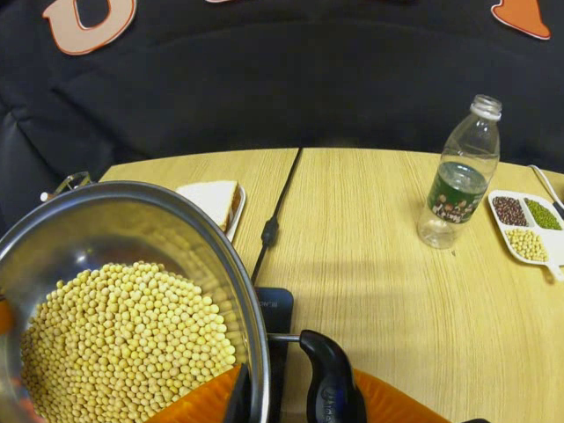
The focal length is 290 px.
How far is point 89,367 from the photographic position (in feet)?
0.484

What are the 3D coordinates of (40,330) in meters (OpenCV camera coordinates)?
(-0.211, 0.099, 0.162)

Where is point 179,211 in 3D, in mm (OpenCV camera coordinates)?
(-60, -2, 165)

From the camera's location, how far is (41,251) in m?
0.182

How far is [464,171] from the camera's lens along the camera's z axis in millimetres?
261

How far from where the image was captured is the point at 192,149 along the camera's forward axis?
637mm

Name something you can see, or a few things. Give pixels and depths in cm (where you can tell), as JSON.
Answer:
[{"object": "induction cooktop", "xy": [271, 312]}, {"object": "sandwich plate", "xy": [212, 200], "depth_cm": 42.5}, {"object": "tabletop", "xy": [427, 331], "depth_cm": 26.2}]

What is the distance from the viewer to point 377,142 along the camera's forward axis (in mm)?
584

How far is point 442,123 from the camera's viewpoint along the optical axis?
20.98 inches

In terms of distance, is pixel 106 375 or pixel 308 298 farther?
pixel 308 298

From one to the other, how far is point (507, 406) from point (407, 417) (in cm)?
26.4

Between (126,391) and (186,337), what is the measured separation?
2.62 inches

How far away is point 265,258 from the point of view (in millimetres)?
374

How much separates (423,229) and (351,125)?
31.2 centimetres

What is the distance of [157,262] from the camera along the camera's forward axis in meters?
0.204

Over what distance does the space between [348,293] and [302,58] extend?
1.550 ft

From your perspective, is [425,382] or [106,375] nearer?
[106,375]

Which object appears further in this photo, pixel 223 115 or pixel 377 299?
pixel 223 115
